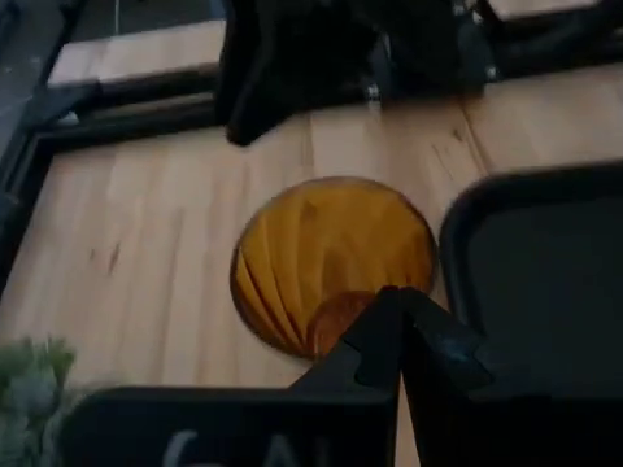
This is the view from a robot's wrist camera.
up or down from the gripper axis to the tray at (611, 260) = down
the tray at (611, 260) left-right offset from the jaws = 154 millimeters to the right
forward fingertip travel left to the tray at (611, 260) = 164 millimeters
